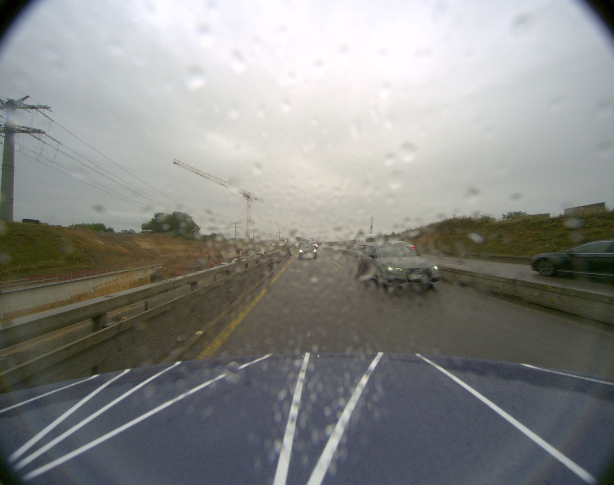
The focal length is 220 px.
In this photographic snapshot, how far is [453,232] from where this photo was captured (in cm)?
2806

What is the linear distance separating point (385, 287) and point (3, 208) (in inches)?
5289

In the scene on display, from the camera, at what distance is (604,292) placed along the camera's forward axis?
6245 mm

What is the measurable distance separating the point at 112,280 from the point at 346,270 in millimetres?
50080

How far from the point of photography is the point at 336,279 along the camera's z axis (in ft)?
31.1

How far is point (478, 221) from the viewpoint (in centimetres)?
2542

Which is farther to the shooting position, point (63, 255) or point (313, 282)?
point (63, 255)

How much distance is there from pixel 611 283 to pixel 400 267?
240 inches

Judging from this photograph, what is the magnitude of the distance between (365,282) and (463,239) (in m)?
23.3

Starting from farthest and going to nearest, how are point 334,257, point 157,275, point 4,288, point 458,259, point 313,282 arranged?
1. point 157,275
2. point 4,288
3. point 334,257
4. point 458,259
5. point 313,282

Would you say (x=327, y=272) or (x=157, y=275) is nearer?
(x=327, y=272)

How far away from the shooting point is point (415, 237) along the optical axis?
40.7m

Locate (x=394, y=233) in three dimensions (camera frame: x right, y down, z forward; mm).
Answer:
(22195, -3018, 55734)

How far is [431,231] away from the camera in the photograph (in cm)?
3465

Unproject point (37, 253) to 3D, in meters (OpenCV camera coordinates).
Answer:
(-45.81, 1.49, 36.49)

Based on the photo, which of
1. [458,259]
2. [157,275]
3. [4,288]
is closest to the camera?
[458,259]

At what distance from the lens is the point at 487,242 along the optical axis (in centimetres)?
2205

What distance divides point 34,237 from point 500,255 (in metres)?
68.4

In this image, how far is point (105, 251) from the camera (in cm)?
4839

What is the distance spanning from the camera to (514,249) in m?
18.1

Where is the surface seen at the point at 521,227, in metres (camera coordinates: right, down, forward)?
(19.91, -1.64, 20.11)

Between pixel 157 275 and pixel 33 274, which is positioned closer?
pixel 33 274

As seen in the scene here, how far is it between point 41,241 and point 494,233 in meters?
69.8
